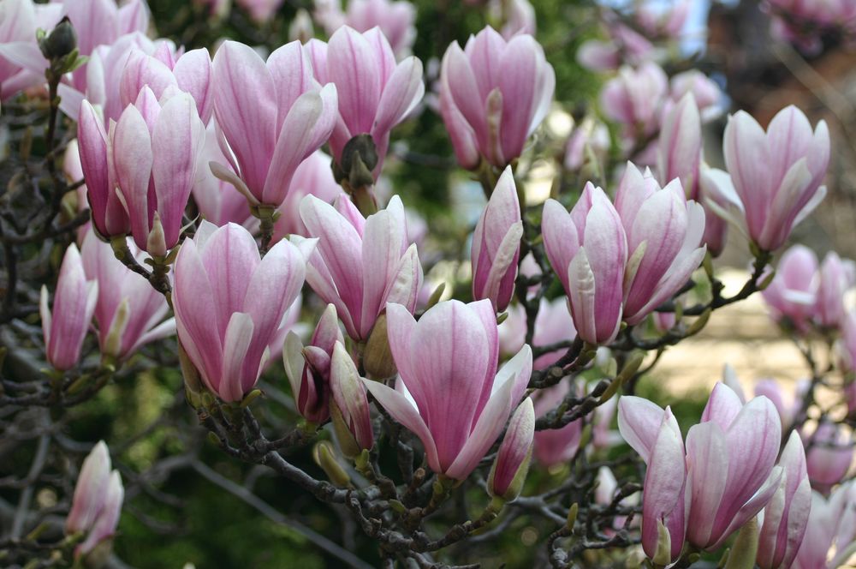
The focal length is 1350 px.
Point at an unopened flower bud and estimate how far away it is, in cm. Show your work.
Location: (349, 404)
Edge pixels: (337, 341), (357, 455)
Size in pixels = √((357 − 337)² + (455 − 341)²) = 116 px
Actual size ≈ 5.4 cm
Distance = focal length × actual size ÷ size in pixels = 1350 × 5.4 ÷ 116 = 62.8 cm
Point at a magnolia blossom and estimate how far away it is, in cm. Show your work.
Location: (234, 303)
Edge pixels: (221, 398), (245, 230)
Size in pixels = √((245 − 221)² + (398 − 230)²) = 170 px
Actual size ≈ 7.8 cm
Distance = focal length × actual size ÷ size in pixels = 1350 × 7.8 ÷ 170 = 61.9 cm
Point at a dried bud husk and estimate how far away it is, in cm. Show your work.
Location: (379, 352)
Edge pixels: (378, 316), (379, 379)
Size in pixels = √((379 − 378)² + (379 − 316)²) = 63 px
Actual size ≈ 3.0 cm
Distance = focal length × actual size ÷ size in pixels = 1350 × 3.0 ÷ 63 = 64.3 cm
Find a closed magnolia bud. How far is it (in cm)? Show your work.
Location: (497, 245)
Edge pixels: (494, 308), (508, 166)
Size in pixels = √((508 − 494)² + (308 − 166)²) = 143 px
Actual size ≈ 7.2 cm
Distance = focal length × actual size ÷ size in pixels = 1350 × 7.2 ÷ 143 = 68.0 cm
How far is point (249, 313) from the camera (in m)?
0.619
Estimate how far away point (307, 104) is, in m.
0.667
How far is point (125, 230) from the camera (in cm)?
67.7
